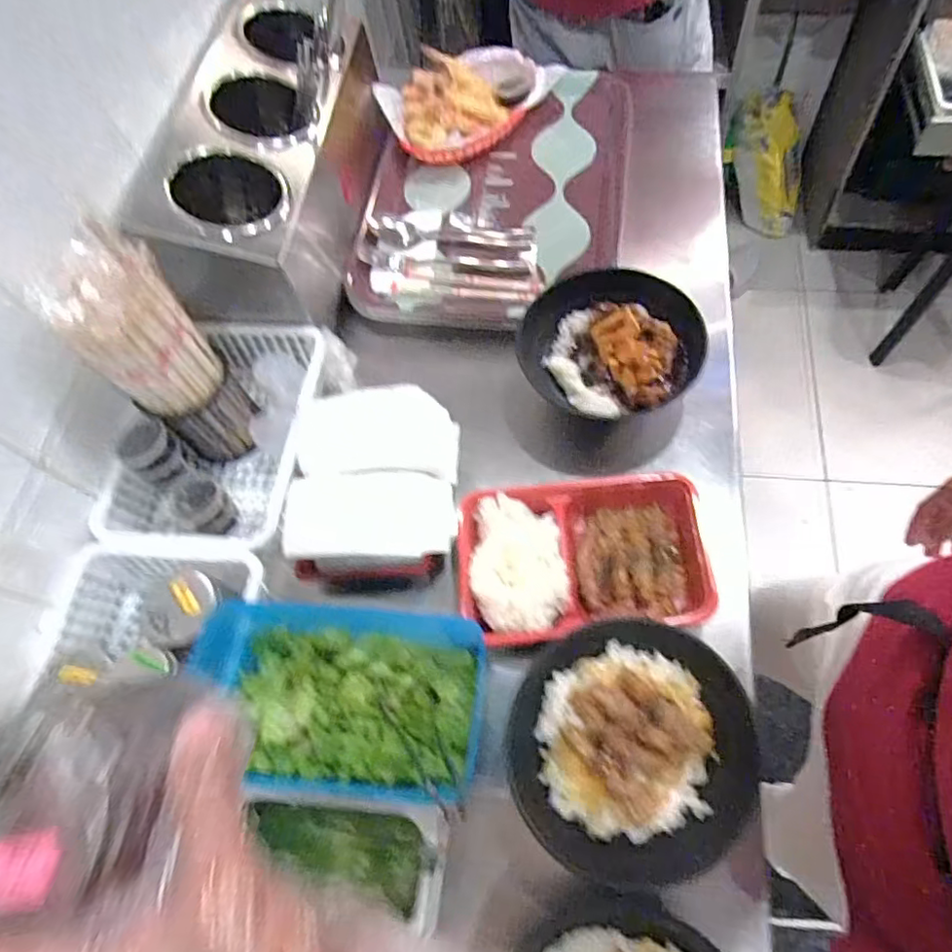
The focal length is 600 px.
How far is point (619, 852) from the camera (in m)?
0.434
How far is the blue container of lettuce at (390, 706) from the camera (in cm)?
47.2
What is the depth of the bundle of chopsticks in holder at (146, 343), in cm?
53.1
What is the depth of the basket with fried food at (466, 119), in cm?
79.0
